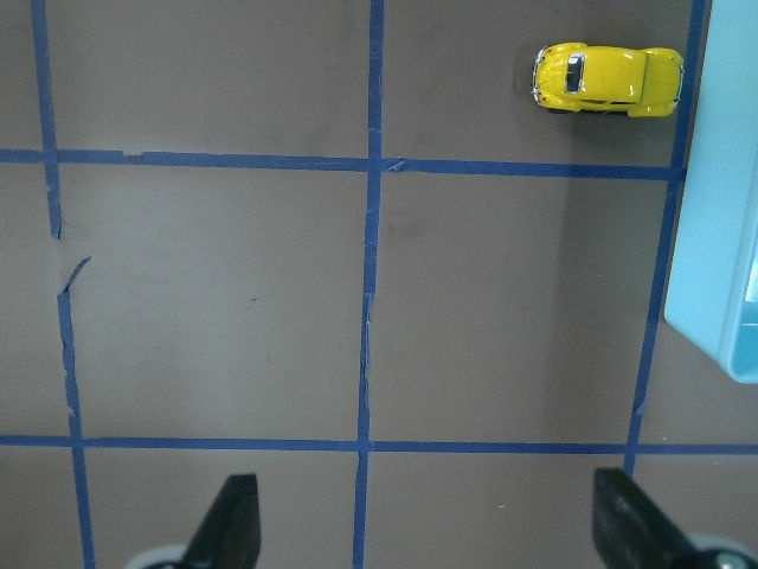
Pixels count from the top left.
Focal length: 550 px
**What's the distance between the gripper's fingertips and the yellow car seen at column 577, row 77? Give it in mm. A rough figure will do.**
332

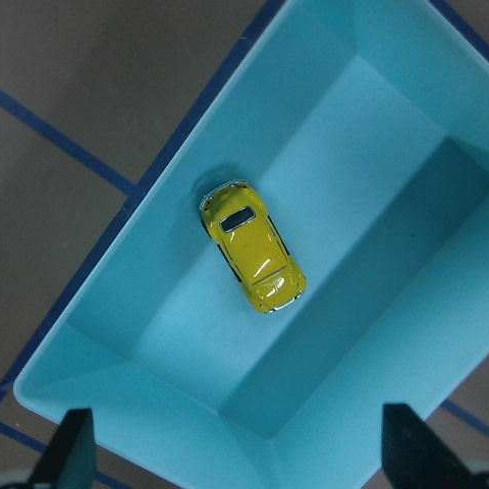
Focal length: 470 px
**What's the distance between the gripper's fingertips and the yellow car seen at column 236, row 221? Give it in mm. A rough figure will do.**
209

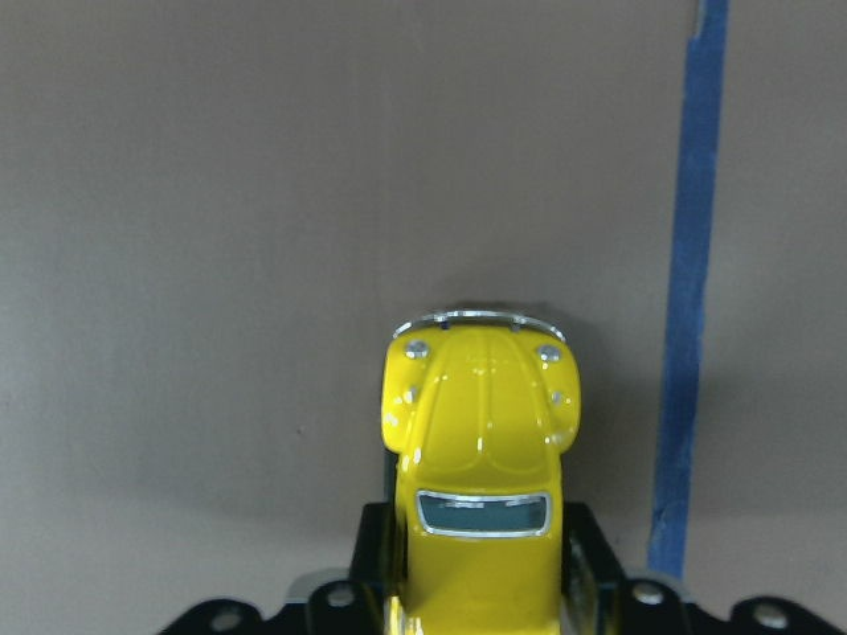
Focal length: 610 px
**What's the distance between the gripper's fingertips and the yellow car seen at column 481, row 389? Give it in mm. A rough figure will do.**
46

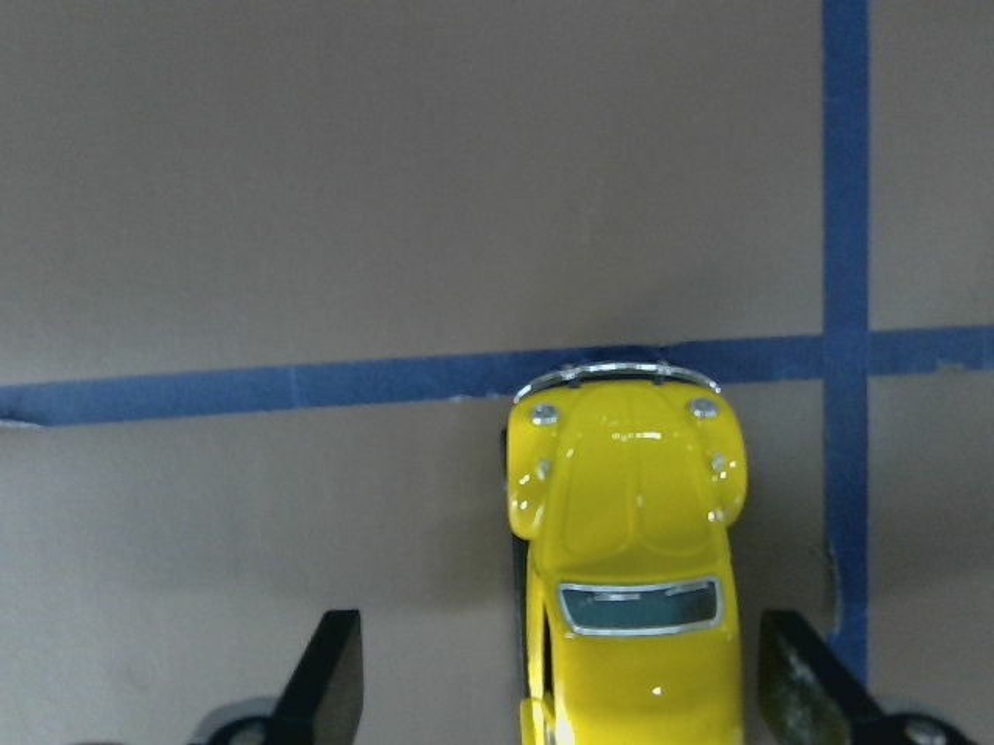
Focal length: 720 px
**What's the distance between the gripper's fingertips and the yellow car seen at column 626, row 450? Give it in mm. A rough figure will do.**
50

